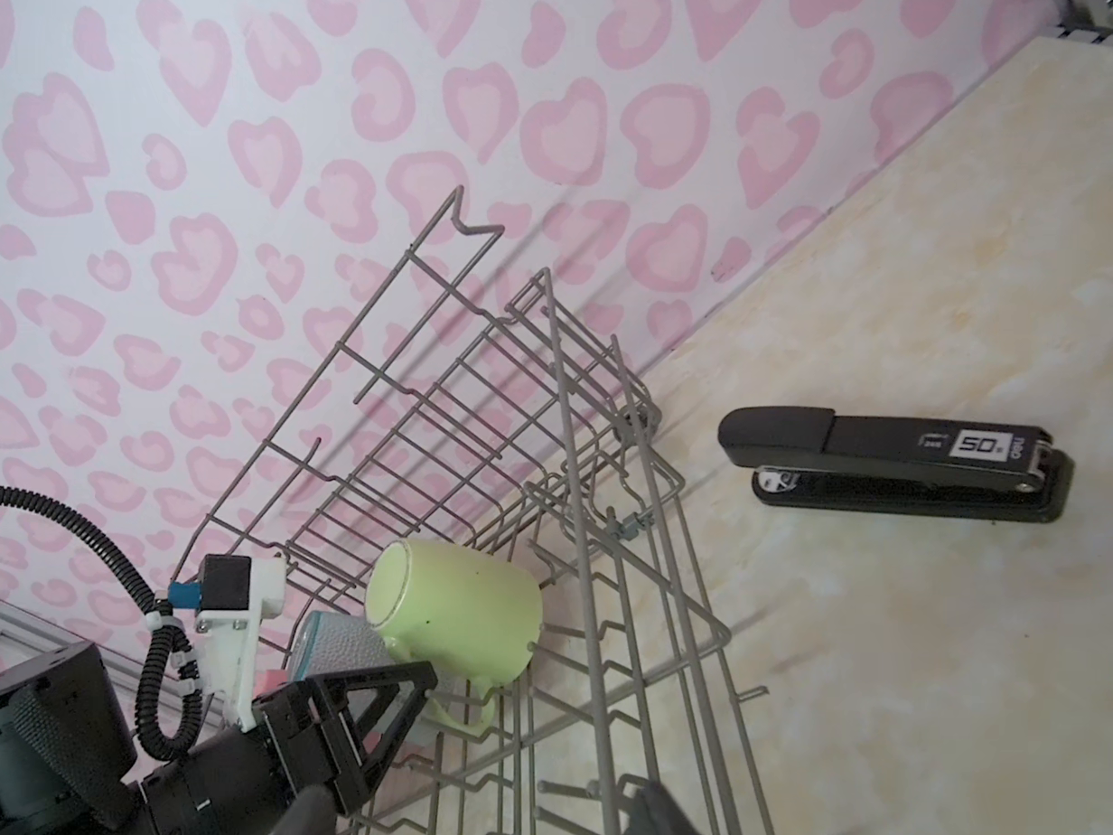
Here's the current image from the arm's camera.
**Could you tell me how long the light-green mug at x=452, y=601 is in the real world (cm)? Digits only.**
12.0

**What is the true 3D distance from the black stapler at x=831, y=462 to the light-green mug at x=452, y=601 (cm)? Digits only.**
23.1

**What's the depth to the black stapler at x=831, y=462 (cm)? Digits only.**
31.7

